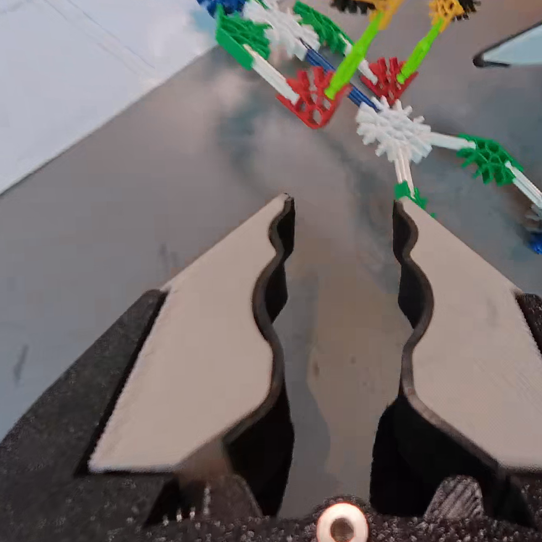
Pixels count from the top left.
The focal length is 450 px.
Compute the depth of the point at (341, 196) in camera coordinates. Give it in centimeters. ~21.3 centimeters
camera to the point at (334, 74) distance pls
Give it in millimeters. ~174 millimeters
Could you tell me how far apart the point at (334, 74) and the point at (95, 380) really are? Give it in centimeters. ~14.5 centimeters
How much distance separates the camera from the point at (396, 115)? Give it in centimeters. ~20.0 centimeters
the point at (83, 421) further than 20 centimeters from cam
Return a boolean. false
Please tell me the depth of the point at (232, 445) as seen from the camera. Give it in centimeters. ~6.9 centimeters
